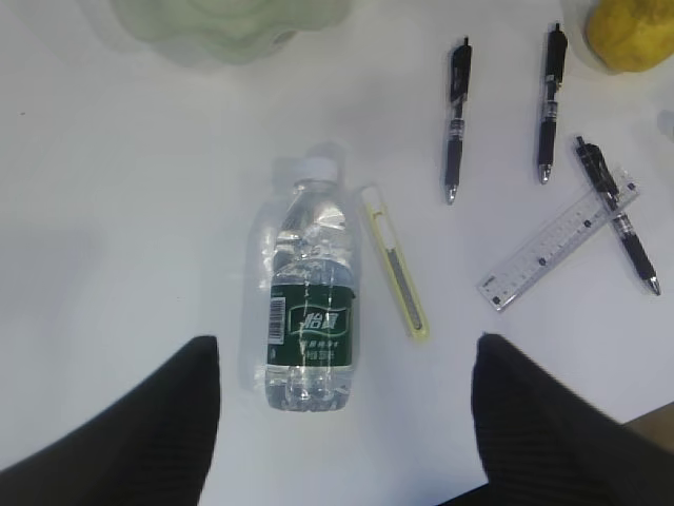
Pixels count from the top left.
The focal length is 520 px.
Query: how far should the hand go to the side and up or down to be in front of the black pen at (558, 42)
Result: 7.4 inches to the right, then 2.6 inches up.
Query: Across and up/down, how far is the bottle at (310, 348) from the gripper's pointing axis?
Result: 0.9 inches to the left, then 4.7 inches down.
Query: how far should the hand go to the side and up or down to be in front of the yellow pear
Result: 9.0 inches to the right, then 2.9 inches up.
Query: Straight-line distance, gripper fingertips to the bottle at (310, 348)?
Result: 8.9 inches.
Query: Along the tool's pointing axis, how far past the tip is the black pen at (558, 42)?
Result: 15.2 inches.
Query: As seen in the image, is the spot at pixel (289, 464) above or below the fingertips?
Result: Below.
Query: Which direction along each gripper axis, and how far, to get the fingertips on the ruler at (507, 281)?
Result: 5.3 inches to the right, then 4.5 inches down, then 11.1 inches forward.
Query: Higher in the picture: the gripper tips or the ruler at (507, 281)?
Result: The ruler at (507, 281).
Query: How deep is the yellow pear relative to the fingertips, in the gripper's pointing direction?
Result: 13.7 inches.
